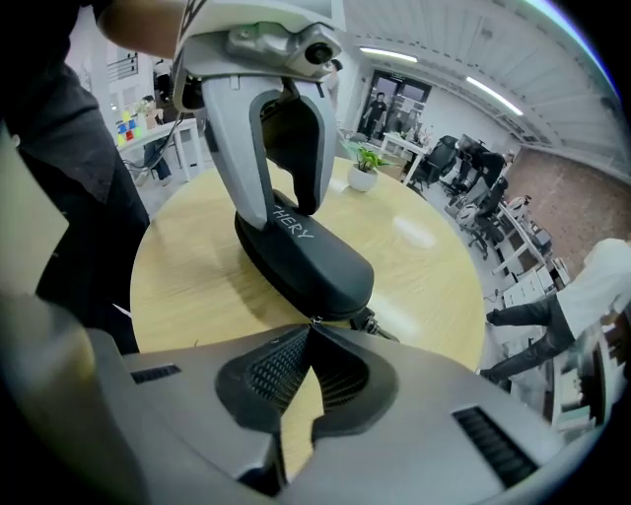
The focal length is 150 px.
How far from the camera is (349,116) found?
350.5 cm

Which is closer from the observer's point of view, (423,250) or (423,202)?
(423,250)

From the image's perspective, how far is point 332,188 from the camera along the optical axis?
276mm

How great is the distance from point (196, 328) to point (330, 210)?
0.22 metres

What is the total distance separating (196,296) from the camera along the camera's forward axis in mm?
116

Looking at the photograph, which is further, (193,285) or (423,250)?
(423,250)

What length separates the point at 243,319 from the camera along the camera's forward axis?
114 millimetres

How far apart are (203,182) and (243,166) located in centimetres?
26.8

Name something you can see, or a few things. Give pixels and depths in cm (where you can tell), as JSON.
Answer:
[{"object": "glasses case", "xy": [307, 261]}, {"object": "round wooden table", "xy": [424, 267], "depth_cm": 17.8}, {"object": "small potted plant", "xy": [365, 169], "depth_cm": 26.0}]

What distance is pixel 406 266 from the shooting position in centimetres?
17.4

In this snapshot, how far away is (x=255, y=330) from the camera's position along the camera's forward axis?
111 mm

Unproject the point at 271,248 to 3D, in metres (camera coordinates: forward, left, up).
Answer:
(0.107, 0.031, 0.002)

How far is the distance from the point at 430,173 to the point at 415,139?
105.9cm

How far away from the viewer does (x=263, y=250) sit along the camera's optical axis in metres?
0.11

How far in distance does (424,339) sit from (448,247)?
20.0 centimetres

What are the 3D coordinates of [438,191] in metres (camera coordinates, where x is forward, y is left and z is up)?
(2.894, -3.048, 1.448)

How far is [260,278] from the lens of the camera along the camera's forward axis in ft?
0.47

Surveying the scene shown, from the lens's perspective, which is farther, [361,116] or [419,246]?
[361,116]
